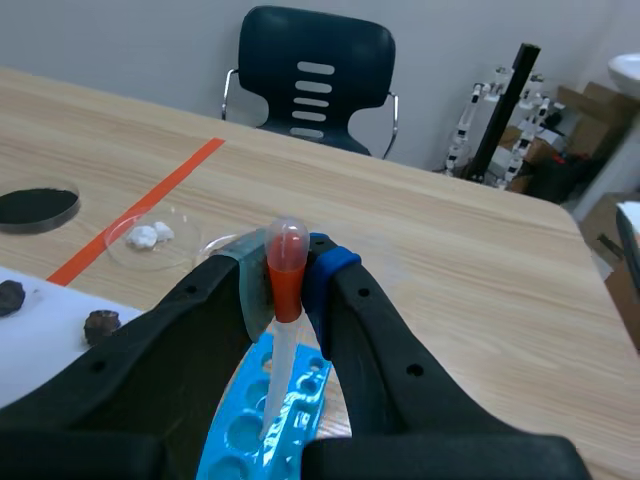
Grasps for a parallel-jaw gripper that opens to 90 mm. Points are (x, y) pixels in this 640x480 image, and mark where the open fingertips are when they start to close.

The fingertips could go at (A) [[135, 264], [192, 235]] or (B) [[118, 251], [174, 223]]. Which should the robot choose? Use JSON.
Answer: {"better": "B", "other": "misses"}

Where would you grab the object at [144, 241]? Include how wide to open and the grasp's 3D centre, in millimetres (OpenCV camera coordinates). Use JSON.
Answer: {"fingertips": [[118, 257], [180, 221]], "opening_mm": 76, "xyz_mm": [-178, 1, 395]}

